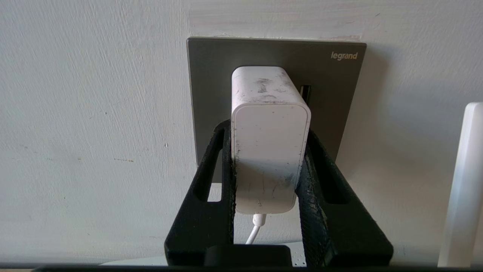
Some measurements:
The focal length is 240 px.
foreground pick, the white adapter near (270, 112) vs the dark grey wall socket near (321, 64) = The white adapter.
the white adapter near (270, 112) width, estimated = 3.0cm.
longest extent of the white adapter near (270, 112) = 7.3cm.
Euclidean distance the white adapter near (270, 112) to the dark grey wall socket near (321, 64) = 5.6cm.
